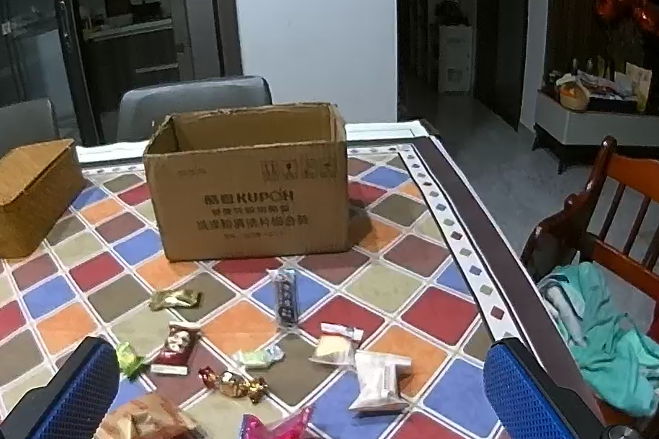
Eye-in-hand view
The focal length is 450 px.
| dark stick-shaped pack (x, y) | <285, 296> |
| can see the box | yes |
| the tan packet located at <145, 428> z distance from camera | 308mm |
